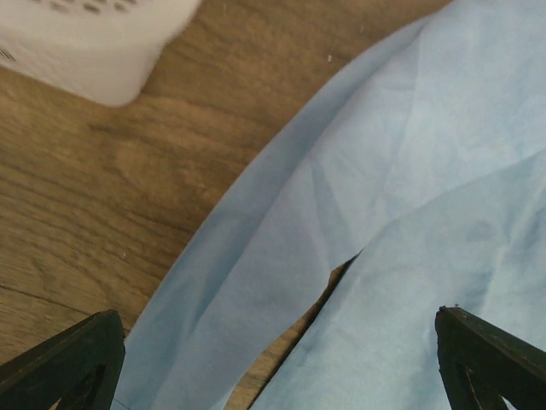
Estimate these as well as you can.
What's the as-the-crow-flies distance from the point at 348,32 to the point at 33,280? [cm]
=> around 28.0 cm
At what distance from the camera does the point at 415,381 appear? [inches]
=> around 8.1 in
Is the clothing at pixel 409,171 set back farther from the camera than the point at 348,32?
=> no
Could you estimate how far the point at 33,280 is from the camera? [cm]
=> around 16.7 cm
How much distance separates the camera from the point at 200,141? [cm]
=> around 21.3 cm
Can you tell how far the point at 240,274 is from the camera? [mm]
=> around 173 mm
